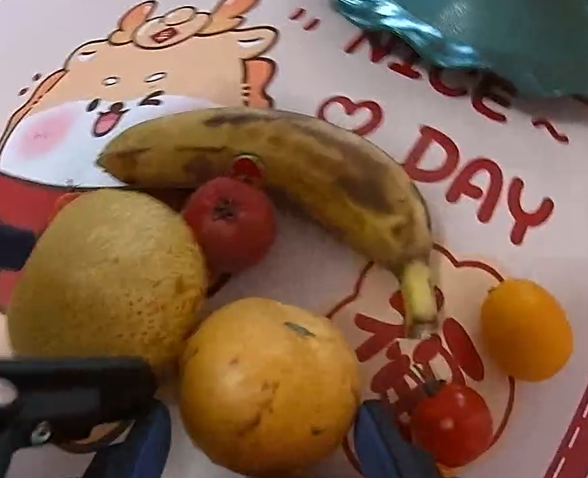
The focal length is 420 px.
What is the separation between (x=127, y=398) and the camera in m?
0.091

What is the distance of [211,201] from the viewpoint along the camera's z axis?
0.472 ft

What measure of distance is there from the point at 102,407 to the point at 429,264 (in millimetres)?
125

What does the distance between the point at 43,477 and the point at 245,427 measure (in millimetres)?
119

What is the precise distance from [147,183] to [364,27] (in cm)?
12.6

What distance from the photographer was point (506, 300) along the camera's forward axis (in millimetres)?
124

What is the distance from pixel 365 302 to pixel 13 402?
0.121 m

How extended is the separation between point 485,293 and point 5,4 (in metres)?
0.526

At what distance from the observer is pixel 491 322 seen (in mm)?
127

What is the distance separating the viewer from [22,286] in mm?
112

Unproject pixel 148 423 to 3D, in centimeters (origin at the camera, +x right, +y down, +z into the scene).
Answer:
(-3.6, 4.5, 9.1)

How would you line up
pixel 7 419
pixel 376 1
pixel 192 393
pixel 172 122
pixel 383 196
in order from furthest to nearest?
pixel 376 1 > pixel 172 122 > pixel 383 196 > pixel 192 393 > pixel 7 419

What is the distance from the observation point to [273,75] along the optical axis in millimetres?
205

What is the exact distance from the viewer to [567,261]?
149 millimetres

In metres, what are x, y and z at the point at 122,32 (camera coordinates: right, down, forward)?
(-0.114, -0.148, 0.246)

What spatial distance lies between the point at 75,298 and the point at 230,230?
0.190 feet

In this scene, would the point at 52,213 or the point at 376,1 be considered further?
the point at 376,1

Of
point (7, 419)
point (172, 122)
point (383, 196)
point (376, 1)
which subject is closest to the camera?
point (7, 419)

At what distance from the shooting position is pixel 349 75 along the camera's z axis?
0.200m

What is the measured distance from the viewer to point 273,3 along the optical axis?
23.6 cm

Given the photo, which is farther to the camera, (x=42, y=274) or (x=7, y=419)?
(x=42, y=274)

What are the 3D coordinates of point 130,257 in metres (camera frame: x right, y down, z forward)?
(-0.044, 0.004, 0.106)
